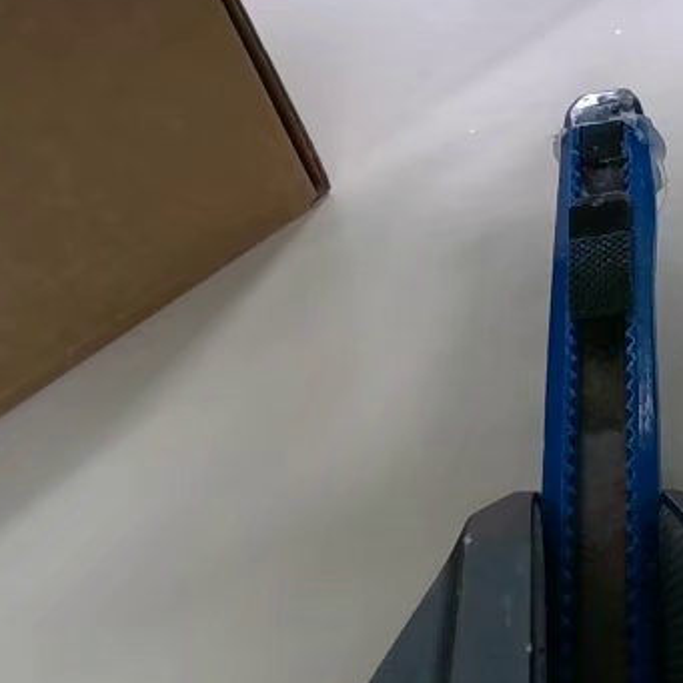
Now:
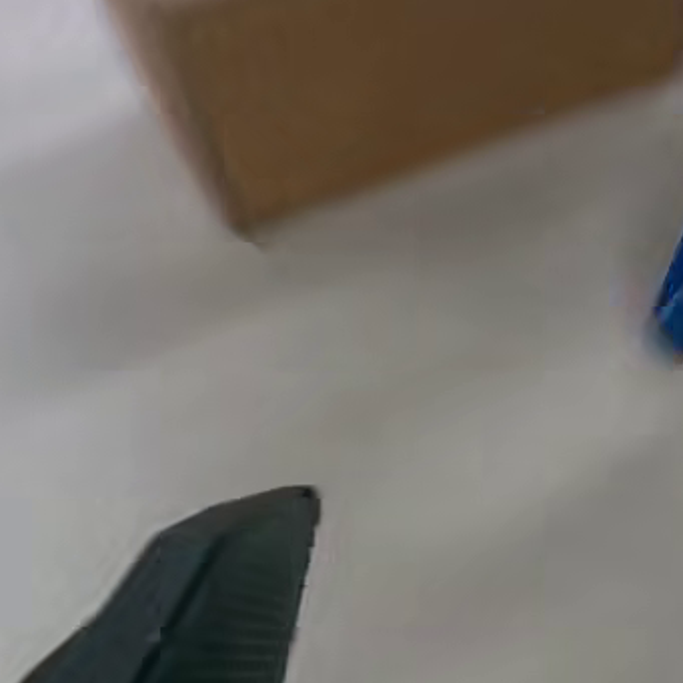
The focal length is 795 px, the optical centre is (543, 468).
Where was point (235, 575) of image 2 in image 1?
on the gripper
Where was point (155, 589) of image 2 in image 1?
on the gripper
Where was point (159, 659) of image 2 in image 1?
on the gripper
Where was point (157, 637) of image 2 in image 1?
on the gripper
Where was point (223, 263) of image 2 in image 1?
out of view
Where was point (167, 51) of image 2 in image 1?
out of view
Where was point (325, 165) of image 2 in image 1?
out of view
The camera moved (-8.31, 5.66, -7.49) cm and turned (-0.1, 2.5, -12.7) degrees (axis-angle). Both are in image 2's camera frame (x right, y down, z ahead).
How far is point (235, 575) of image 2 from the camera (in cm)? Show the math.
Match in image 1: it moves with the camera, so can't triangulate
Depth by eye ~ 7.4 cm
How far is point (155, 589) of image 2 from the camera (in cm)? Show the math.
Match in image 1: it moves with the camera, so can't triangulate
Depth by eye ~ 6.7 cm
